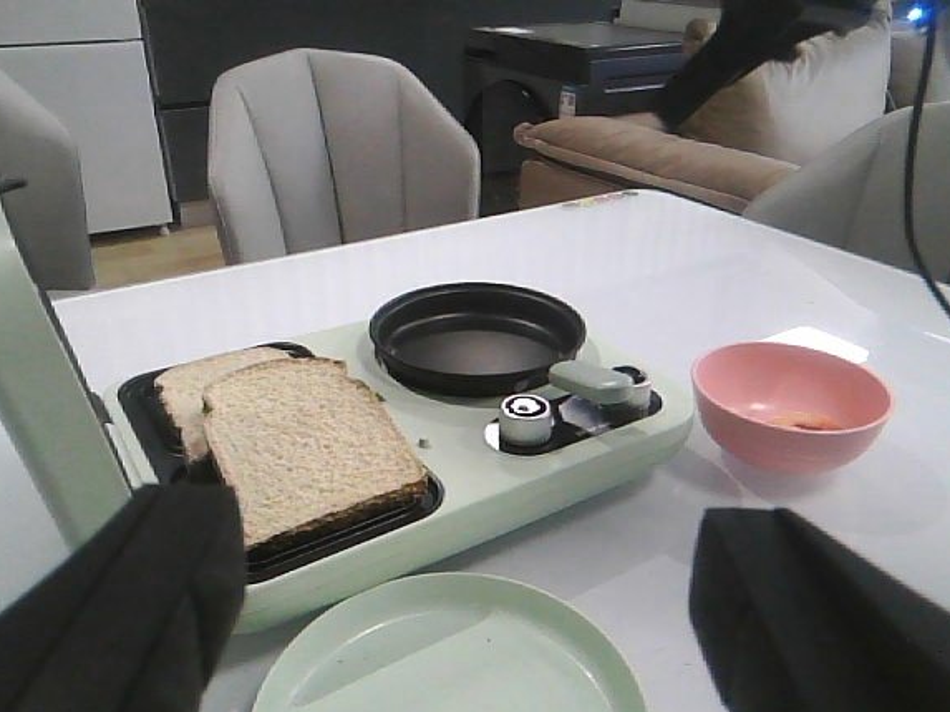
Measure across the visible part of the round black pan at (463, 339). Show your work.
Actual size ≈ 15.8 cm
Edge pixels: (372, 339), (584, 339)
Size in pixels = 584 - 372 = 212 px
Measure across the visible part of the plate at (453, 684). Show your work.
Actual size ≈ 17.9 cm
Edge pixels: (262, 684), (637, 684)
Size in pixels = 637 - 262 = 375 px
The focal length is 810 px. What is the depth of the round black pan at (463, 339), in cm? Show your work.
Depth = focal length · actual size / size in pixels = 810 · 15.8 / 212 = 60.4 cm
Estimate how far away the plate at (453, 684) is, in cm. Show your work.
Depth = focal length · actual size / size in pixels = 810 · 17.9 / 375 = 38.7 cm
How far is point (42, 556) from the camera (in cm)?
50.0
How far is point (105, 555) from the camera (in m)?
0.089
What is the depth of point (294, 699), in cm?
39.9
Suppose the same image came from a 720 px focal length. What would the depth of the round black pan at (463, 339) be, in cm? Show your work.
Depth = focal length · actual size / size in pixels = 720 · 15.8 / 212 = 53.7 cm
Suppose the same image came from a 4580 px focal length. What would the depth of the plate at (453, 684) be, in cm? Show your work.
Depth = focal length · actual size / size in pixels = 4580 · 17.9 / 375 = 218.6 cm
